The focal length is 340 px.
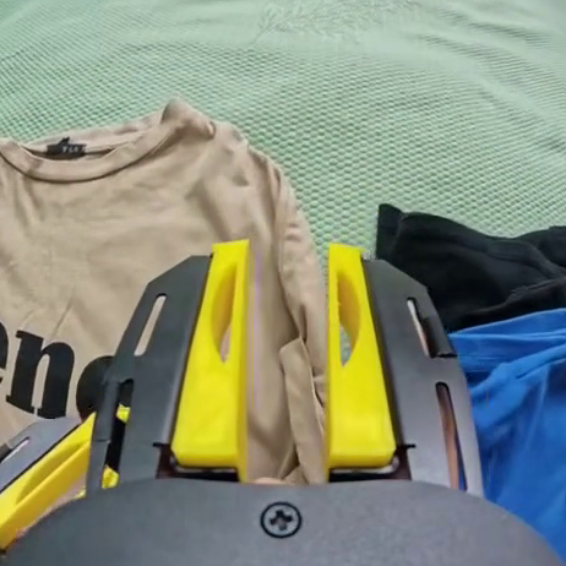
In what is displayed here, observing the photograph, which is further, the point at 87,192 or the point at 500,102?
the point at 500,102

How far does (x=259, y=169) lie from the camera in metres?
0.307

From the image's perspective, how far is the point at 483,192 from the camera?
313 mm

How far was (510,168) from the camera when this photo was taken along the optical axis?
1.069 ft

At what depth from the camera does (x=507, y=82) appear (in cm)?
37.6

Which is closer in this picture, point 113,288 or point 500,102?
point 113,288

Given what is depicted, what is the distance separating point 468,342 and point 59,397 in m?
0.315

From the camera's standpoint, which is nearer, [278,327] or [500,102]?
[278,327]

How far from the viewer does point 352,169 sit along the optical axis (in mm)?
313

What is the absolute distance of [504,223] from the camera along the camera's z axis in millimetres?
307

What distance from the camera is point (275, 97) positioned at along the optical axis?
327 mm

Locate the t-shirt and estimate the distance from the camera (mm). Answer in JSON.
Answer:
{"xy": [70, 228], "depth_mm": 286}

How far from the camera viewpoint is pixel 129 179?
29.8 cm

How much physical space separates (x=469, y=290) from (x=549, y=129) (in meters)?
0.370

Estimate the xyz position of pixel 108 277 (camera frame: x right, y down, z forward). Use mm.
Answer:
(-153, -3, 280)

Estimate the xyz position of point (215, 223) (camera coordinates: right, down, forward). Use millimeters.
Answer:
(-60, -52, 293)

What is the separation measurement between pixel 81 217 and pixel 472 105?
1.496ft

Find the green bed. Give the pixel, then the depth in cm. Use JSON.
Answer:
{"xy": [314, 6], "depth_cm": 38.9}

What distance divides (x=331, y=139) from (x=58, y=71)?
353 mm
